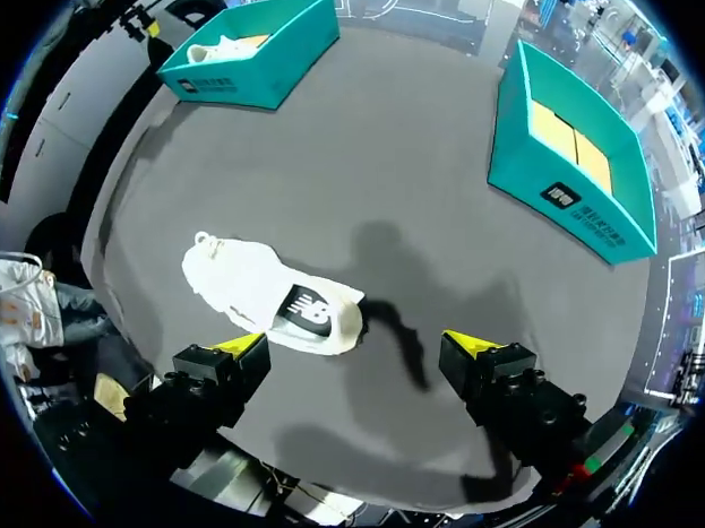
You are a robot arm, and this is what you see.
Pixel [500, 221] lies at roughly 32 centimeters from the camera.
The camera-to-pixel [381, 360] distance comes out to 32 centimeters.
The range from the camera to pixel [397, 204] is 34 centimeters.
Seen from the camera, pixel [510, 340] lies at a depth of 30 centimeters.
